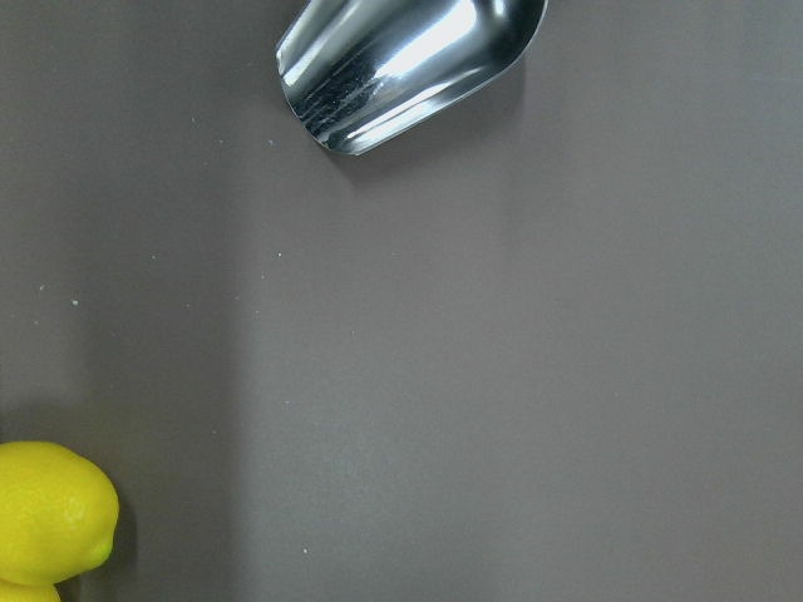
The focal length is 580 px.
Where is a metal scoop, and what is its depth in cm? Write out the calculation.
Location: (369, 68)
Edges: (280, 77), (496, 77)
Size in pixels = 496 - 280 = 216 px
Physical size ≈ 11.5 cm
Depth = focal length · physical size / size in pixels = 580 · 11.5 / 216 = 30.9 cm
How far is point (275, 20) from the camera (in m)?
0.32
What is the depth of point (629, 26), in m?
0.33
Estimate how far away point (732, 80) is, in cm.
34.0
